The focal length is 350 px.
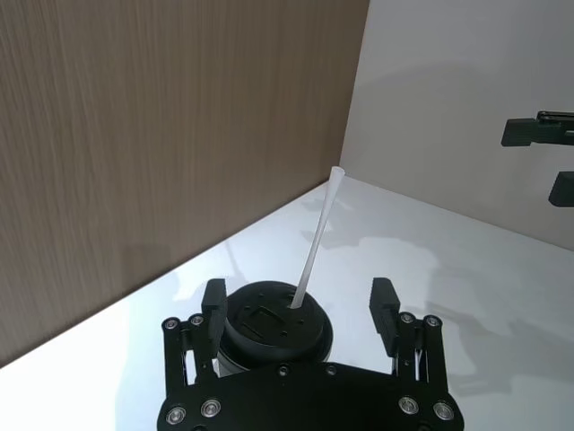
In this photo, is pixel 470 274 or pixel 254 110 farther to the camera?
pixel 470 274

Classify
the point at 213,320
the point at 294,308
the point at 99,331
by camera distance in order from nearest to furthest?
the point at 213,320
the point at 294,308
the point at 99,331

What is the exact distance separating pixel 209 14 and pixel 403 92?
43.3 cm

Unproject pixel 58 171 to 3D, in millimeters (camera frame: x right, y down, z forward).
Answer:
(-186, -38, 286)

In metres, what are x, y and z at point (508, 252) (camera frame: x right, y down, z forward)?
(0.395, 0.063, 0.620)

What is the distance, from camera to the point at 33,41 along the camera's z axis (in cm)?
24.1

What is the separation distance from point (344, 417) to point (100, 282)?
0.321 meters

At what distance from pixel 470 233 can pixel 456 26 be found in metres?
0.360

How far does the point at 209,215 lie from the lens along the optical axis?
48.1cm

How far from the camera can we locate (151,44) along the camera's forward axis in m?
0.315

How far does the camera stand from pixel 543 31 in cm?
51.5

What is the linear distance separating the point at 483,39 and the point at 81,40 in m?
0.574

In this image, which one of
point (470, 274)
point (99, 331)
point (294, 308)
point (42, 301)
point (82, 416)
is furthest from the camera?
point (470, 274)

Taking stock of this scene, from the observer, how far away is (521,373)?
385 millimetres

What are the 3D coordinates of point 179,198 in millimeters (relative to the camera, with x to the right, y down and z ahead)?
(-126, -22, 420)

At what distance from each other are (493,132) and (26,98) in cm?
66.4

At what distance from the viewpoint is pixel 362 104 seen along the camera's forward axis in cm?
71.9

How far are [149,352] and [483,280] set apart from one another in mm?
474

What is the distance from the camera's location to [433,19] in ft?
1.909

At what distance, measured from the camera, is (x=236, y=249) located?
0.508 metres

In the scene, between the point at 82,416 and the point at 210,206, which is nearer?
the point at 82,416

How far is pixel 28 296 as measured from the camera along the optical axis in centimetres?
30.2
